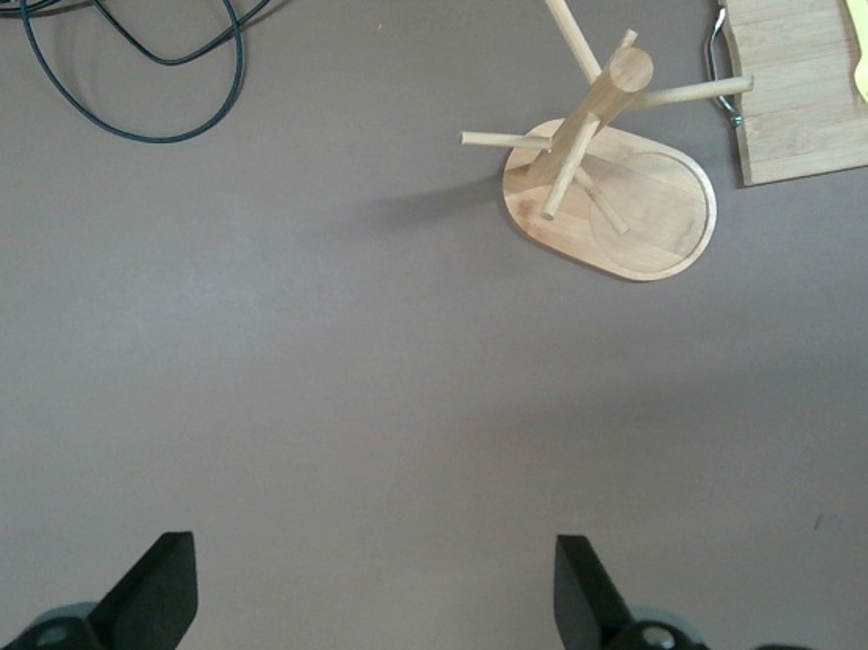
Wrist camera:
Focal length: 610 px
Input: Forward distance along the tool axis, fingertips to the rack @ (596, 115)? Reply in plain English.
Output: The axial distance from the jaws to the rack @ (596, 115) is 23.5 cm.
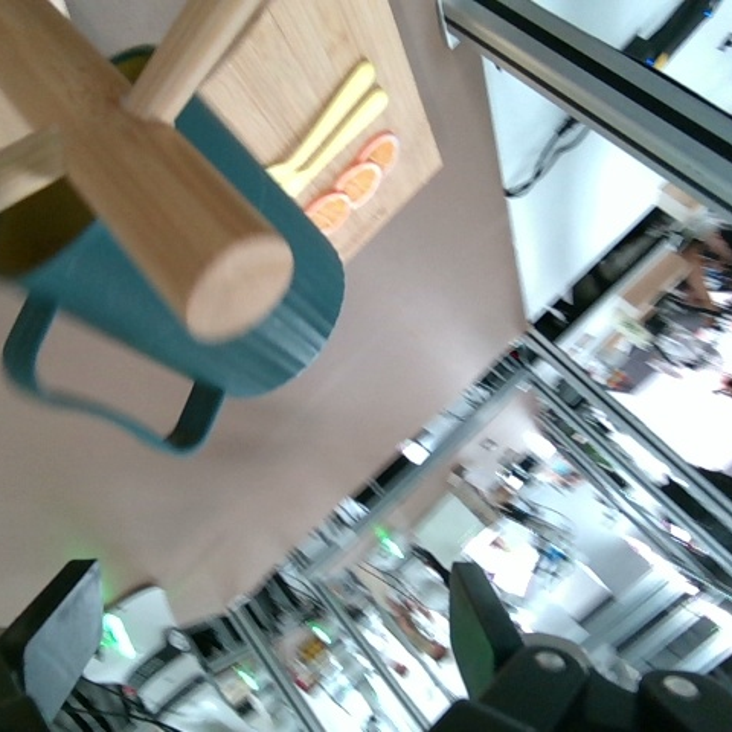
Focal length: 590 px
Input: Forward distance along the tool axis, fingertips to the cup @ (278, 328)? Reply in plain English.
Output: The axial distance from the jaws to the cup @ (278, 328) is 3.1 cm.
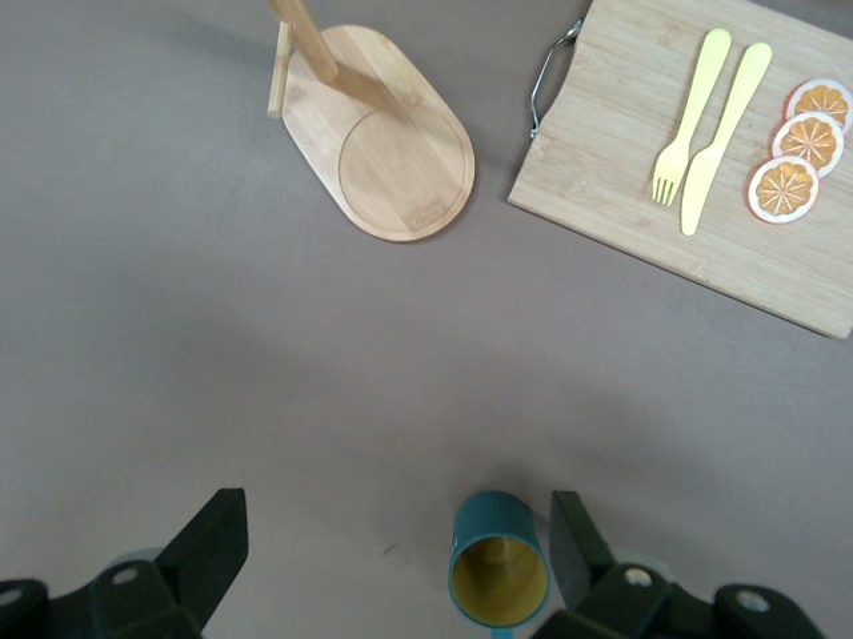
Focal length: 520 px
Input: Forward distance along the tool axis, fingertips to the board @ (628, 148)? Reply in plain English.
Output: The axial distance from the jaws to the board @ (628, 148) is 31.7 cm.
